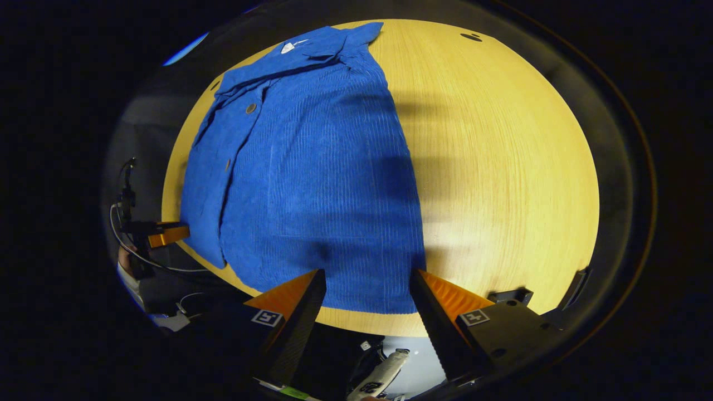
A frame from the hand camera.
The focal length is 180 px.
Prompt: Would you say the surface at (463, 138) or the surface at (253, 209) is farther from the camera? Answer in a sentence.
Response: The more distant is the surface at (253, 209).

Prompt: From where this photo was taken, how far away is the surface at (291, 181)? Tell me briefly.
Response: Somewhere near 17.1 cm.

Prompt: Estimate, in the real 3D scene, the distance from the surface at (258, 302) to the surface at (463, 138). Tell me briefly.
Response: Straight line: 22.9 cm.

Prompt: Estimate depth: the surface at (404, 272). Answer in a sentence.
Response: It's about 14.0 cm away.

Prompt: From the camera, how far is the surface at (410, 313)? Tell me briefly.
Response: Approximately 13.5 cm.

